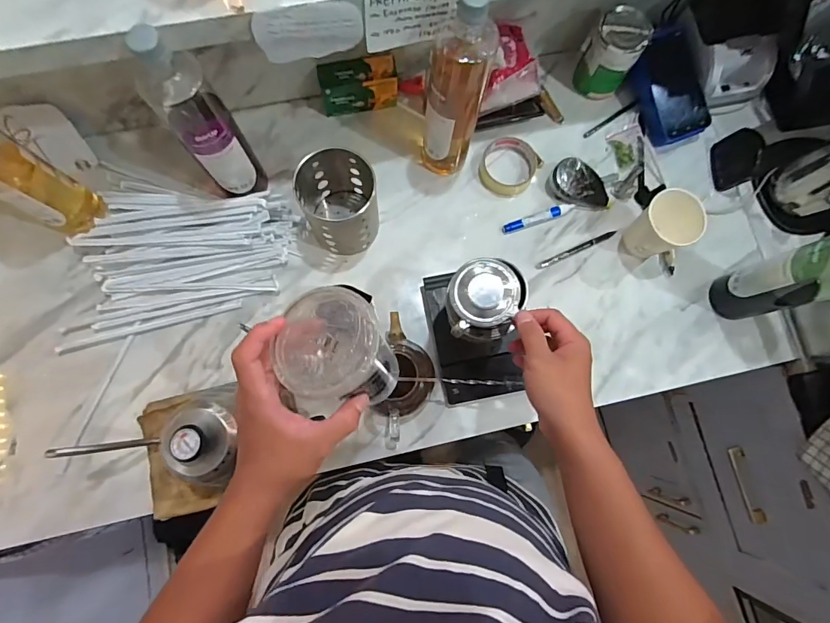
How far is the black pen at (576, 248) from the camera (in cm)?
65.6
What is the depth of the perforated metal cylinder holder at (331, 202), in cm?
59.3
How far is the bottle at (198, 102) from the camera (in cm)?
52.4
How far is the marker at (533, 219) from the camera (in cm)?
65.6
